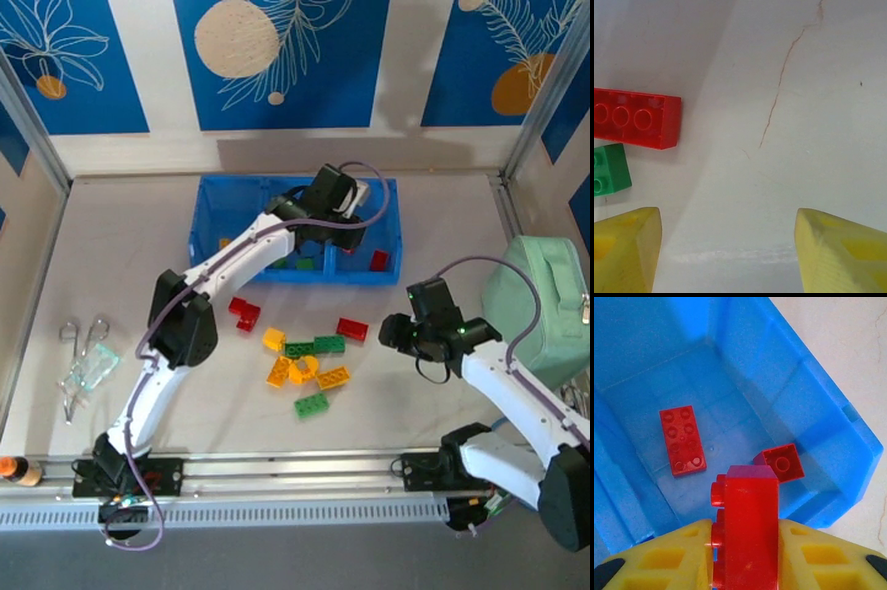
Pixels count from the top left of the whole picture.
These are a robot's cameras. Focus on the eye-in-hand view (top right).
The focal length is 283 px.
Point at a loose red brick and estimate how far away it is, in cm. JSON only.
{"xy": [629, 117], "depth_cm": 17.1}
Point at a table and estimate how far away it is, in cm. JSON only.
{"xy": [841, 92], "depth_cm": 15.3}
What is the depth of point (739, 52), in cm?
17.0
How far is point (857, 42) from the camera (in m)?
0.15
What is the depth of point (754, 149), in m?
0.17
